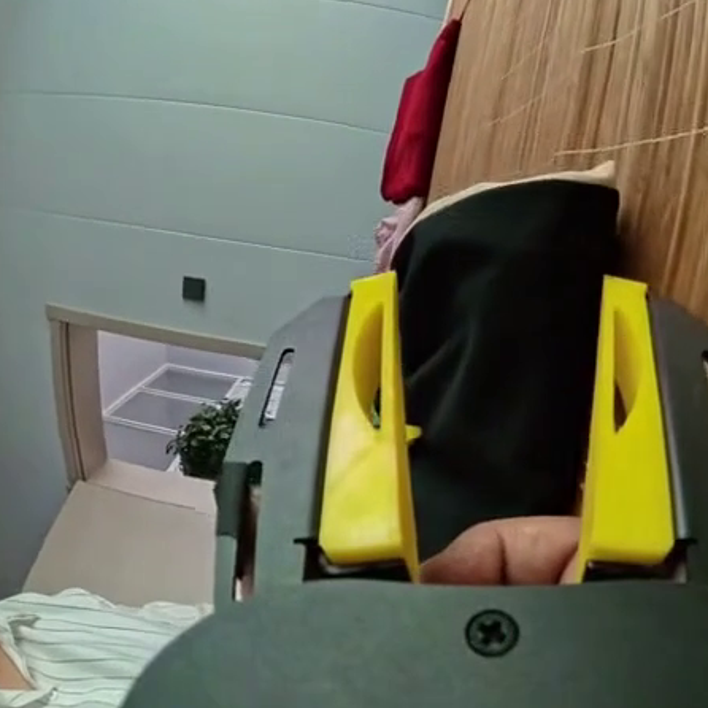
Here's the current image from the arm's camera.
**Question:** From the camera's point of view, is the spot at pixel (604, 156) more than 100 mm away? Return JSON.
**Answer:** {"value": true}

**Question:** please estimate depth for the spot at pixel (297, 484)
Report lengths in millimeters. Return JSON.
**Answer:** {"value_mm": 77}

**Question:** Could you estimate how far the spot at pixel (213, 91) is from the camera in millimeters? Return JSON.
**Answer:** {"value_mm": 1736}

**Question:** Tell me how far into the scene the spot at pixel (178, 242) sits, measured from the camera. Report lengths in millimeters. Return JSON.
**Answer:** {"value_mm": 1942}

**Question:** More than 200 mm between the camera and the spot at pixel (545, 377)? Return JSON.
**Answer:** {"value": false}

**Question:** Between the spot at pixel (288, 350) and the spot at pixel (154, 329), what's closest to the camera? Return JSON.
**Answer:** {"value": "spot at pixel (288, 350)"}

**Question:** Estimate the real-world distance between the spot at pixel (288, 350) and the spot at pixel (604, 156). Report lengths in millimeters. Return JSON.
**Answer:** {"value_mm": 167}

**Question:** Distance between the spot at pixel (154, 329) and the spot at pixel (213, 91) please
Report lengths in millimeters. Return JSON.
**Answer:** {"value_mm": 1084}

